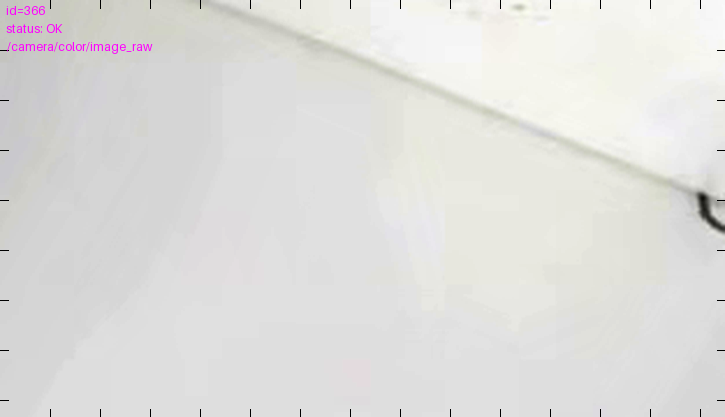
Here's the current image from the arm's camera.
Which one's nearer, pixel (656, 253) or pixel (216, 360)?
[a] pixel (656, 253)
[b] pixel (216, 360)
[b]
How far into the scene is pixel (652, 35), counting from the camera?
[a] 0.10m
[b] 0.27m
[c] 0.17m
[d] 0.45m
[d]
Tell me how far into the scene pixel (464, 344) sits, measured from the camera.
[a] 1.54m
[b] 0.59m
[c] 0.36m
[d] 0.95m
[b]
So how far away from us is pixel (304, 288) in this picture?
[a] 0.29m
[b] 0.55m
[b]
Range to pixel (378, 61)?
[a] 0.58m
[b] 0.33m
[a]
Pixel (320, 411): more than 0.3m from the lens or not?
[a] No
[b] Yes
[b]
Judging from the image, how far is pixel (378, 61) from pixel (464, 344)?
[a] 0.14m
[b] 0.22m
[b]
